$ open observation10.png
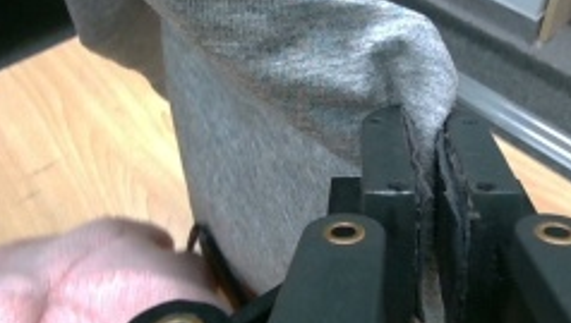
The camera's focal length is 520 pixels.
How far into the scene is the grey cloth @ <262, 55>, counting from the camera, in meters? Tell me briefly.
The grey cloth @ <262, 55> is at a depth of 0.10 m.
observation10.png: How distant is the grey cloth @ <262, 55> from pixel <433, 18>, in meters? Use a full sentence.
The distance separating pixel <433, 18> and the grey cloth @ <262, 55> is roughly 1.53 m.
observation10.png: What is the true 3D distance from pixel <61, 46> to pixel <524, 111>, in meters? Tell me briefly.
The Euclidean distance from pixel <61, 46> to pixel <524, 111> measures 1.05 m.
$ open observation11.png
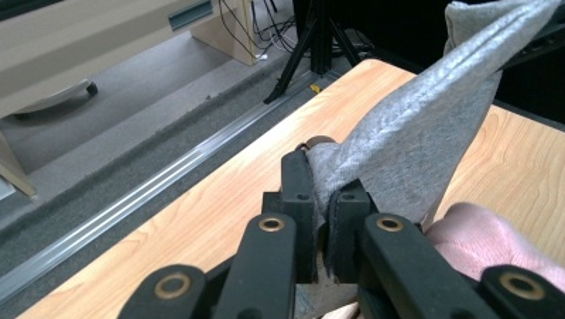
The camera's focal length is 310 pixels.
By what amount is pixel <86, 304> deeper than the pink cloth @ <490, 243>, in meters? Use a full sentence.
The depth gap between the pink cloth @ <490, 243> and the farther pixel <86, 304> is 0.18 m.
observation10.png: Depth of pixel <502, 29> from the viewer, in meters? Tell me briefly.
From the lens, pixel <502, 29> is about 1.43 m away.
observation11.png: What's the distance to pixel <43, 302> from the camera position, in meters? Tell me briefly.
The distance between the lens and pixel <43, 302> is 0.33 m.
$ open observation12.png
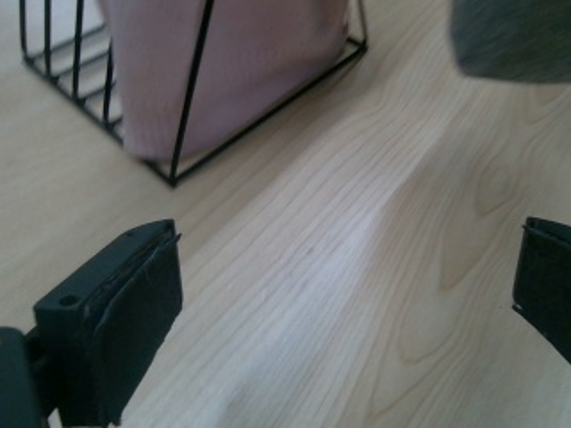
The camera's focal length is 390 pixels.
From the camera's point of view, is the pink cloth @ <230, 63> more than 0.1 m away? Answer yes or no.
yes
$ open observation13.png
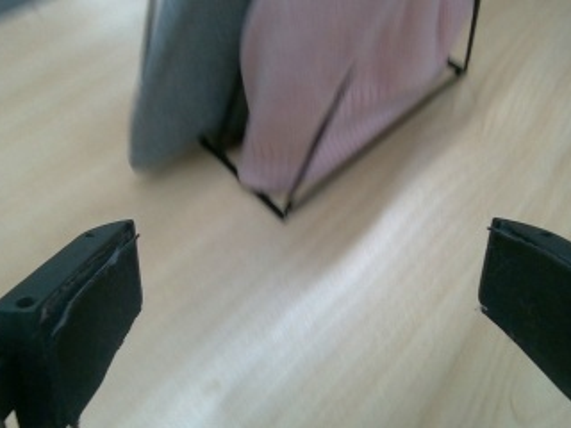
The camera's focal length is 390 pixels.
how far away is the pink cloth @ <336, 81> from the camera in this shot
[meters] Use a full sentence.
The z-distance from the camera to the pink cloth @ <336, 81> is 0.17 m.
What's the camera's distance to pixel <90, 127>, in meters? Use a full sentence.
Seen from the camera, pixel <90, 127> lies at a depth of 0.26 m.
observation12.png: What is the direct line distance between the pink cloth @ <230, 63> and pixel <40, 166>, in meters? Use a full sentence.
A straight line from the pink cloth @ <230, 63> to pixel <40, 166> would be 0.12 m long.
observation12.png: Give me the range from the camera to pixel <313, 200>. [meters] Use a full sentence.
Seen from the camera, pixel <313, 200> lies at a depth of 0.22 m.
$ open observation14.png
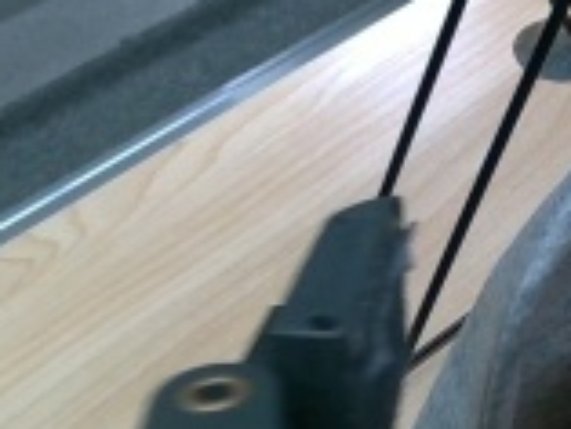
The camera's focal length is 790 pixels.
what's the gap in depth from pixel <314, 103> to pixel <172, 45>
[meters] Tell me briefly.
The range offset of pixel <172, 45> beyond pixel <314, 103> is 0.97 m.
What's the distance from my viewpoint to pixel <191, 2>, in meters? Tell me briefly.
The camera sees pixel <191, 2> at a depth of 1.44 m.
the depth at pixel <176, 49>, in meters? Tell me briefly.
The depth of pixel <176, 49> is 1.37 m.
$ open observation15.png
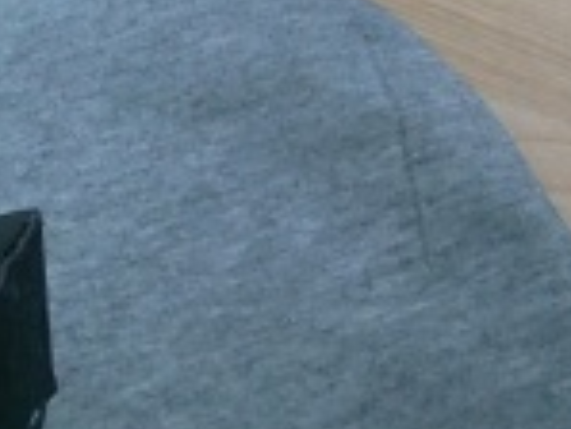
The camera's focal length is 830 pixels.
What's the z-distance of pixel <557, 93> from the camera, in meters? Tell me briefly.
The image puts pixel <557, 93> at a depth of 0.17 m.
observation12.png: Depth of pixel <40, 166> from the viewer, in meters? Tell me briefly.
Pixel <40, 166> is at a depth of 0.22 m.
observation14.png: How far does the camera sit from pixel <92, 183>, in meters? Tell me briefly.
Pixel <92, 183> sits 1.21 m from the camera.
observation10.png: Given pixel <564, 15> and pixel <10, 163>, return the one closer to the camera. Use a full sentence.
Looking at pixel <564, 15> and pixel <10, 163>, what sits nearer the lens is pixel <10, 163>.
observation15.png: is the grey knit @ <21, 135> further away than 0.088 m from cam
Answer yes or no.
yes
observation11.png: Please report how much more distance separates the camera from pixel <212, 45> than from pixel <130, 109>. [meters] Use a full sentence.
The distance from the camera to pixel <212, 45> exceeds that to pixel <130, 109> by 0.34 m.
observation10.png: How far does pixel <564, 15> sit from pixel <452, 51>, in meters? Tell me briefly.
Pixel <452, 51> and pixel <564, 15> are 0.36 m apart.
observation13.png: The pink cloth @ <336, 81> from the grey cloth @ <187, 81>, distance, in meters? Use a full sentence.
As the crow flies, the pink cloth @ <336, 81> to the grey cloth @ <187, 81> is 0.09 m.
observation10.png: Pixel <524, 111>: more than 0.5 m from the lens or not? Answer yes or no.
yes
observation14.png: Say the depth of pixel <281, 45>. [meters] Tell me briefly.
Pixel <281, 45> is at a depth of 1.33 m.
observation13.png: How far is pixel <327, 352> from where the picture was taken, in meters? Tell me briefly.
Measured from the camera, pixel <327, 352> is 0.19 m away.
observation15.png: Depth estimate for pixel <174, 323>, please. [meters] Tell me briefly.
Along the camera's viewing axis, pixel <174, 323> is 0.13 m out.
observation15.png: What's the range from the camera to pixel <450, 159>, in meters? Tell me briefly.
From the lens, pixel <450, 159> is about 0.14 m away.
